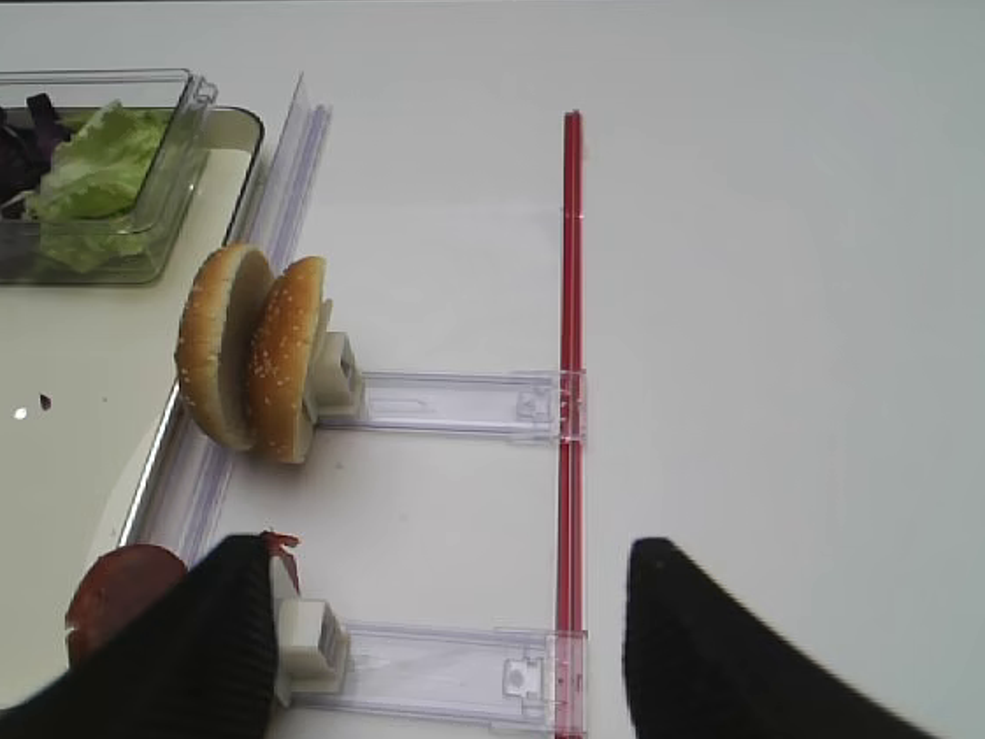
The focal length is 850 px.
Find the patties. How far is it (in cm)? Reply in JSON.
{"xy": [122, 595], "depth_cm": 30.9}
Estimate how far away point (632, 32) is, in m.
0.600
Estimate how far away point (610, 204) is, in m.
0.496
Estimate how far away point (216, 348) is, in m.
0.337
